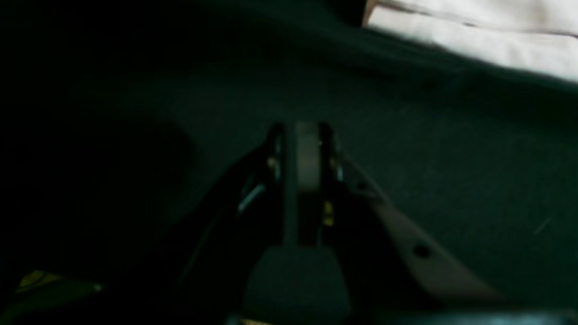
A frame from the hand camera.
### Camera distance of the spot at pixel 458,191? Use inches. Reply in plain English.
Seen from the camera, the spot at pixel 458,191 lies at a depth of 6.8 inches.

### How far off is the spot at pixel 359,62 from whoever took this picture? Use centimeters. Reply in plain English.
From where the picture was taken, the spot at pixel 359,62 is about 17.0 centimeters away.

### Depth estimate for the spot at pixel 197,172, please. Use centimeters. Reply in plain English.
In this image, the depth of the spot at pixel 197,172 is roughly 17.6 centimeters.

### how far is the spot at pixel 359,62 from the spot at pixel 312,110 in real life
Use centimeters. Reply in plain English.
In the real scene, the spot at pixel 312,110 and the spot at pixel 359,62 are separated by 3.9 centimeters, point to point.

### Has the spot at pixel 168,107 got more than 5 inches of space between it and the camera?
yes

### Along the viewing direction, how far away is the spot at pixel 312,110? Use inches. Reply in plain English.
The spot at pixel 312,110 has a depth from the camera of 6.9 inches.

